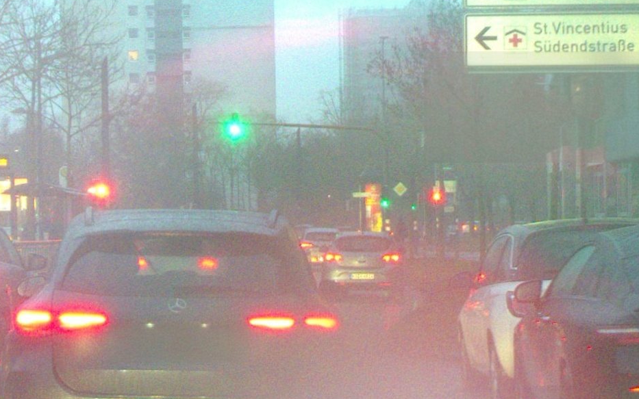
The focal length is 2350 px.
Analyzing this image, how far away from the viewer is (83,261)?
11.5 metres

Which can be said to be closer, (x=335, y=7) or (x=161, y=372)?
(x=161, y=372)

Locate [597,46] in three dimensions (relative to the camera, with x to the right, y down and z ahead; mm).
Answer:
(3342, -1825, 28480)

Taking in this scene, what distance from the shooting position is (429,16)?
28.5 meters

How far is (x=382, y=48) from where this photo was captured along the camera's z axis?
2853 centimetres

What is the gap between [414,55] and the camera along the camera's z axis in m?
28.5

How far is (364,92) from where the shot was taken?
28.6 m

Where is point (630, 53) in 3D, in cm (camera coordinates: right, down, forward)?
(373, -174, 2849)

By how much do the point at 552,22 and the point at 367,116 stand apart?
8.13 feet

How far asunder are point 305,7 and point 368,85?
3.96 feet

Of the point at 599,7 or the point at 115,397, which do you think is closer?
the point at 115,397

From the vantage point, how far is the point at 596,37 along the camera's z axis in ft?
93.5

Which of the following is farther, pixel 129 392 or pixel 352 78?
pixel 352 78

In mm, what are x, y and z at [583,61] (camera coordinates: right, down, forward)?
(3169, -1645, 28473)

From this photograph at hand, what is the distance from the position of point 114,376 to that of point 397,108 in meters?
17.6

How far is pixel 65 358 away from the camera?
1137 centimetres

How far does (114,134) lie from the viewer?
1130 centimetres

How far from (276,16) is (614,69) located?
4121mm

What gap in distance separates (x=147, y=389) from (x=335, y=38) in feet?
57.5

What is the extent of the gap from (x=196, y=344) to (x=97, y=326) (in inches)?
19.2

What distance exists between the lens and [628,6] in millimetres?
28500
